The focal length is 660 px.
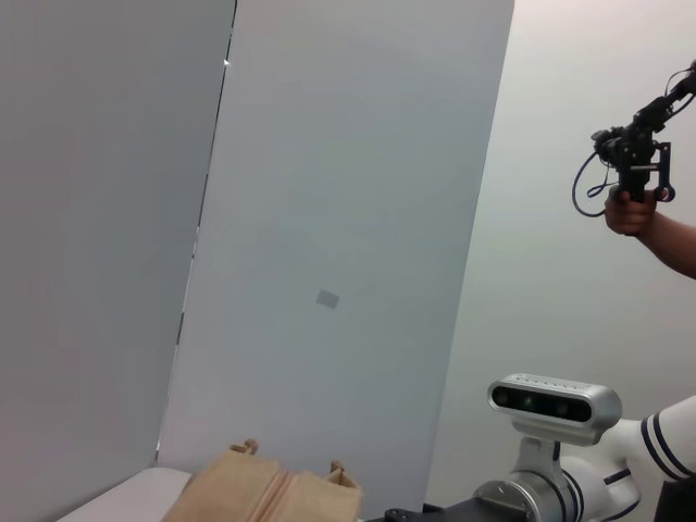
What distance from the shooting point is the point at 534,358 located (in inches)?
75.82

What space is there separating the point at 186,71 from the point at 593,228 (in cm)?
139.7

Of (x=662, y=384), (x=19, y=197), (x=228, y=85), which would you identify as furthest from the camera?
(x=662, y=384)

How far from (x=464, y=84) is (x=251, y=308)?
0.448m

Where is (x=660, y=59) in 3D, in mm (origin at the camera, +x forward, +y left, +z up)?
(1834, -876, 563)

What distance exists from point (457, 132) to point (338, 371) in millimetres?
389

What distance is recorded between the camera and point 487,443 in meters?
1.998

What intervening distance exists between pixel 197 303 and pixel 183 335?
0.047m

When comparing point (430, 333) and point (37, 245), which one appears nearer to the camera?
point (37, 245)

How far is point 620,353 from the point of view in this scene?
1.810 m

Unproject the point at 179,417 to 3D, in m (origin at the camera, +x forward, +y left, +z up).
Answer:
(0.906, 0.219, -0.208)

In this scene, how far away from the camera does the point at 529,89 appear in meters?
1.993

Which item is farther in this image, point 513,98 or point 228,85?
point 513,98

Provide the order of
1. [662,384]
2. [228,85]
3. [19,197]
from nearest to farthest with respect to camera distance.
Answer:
[19,197]
[228,85]
[662,384]

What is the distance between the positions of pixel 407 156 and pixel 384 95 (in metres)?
0.092

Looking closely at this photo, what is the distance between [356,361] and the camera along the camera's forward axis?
955mm

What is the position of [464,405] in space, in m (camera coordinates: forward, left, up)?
(2.021, -0.377, -0.429)

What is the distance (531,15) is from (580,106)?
12.97 inches

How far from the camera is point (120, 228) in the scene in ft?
2.380

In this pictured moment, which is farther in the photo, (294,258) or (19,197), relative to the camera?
(294,258)

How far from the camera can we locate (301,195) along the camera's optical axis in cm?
92.4

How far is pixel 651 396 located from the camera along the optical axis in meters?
1.775

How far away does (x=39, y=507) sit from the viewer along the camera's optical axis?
68.9cm
